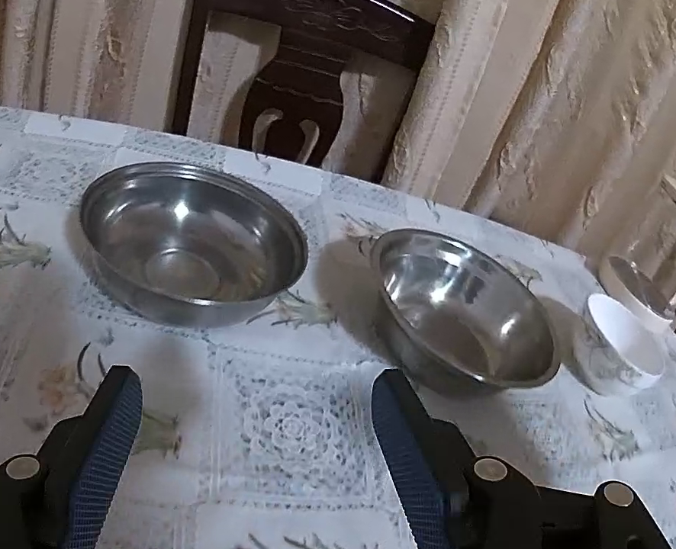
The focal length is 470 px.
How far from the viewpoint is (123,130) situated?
0.404 metres

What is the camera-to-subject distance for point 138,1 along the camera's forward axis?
57.4cm

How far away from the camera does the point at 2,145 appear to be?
33.5 centimetres

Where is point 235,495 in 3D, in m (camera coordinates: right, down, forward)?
(-0.046, 0.107, 0.206)

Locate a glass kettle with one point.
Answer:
(673, 255)

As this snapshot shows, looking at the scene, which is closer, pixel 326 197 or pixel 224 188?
pixel 224 188

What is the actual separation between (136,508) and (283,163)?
364mm

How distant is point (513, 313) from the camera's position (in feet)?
1.237

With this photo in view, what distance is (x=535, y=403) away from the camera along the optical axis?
1.157 feet

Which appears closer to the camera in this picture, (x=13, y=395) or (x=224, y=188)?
(x=13, y=395)

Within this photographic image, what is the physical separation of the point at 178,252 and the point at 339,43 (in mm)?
496

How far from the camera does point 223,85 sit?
2.325 ft

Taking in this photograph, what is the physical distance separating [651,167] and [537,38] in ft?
1.385

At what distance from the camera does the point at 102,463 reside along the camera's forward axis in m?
0.078

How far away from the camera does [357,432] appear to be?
267mm

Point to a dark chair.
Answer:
[307, 65]

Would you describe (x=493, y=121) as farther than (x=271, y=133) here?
No

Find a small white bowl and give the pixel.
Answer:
[625, 345]

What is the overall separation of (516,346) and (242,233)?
0.762ft

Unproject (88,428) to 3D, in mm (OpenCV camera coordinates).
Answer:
(-48, 32, 80)
